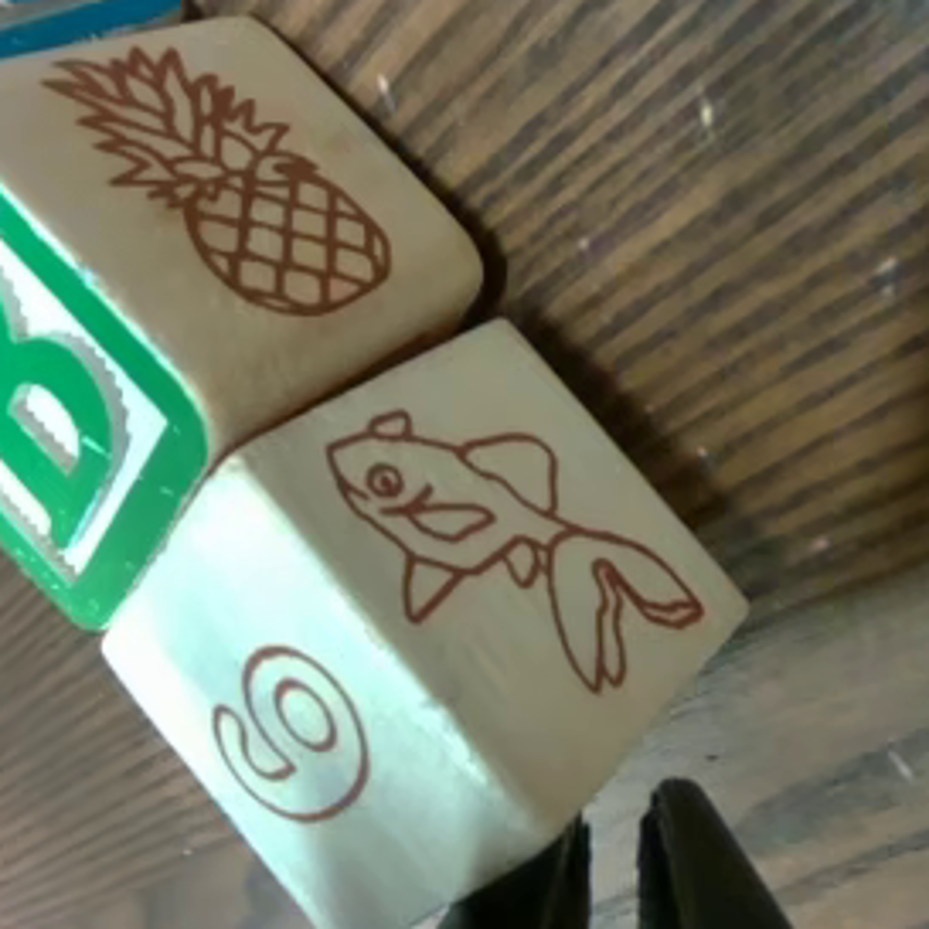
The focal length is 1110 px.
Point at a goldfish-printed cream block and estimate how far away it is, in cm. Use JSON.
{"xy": [423, 621], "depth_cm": 7.1}
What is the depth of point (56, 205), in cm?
6.9
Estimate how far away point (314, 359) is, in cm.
7.5
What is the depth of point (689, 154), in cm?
8.1
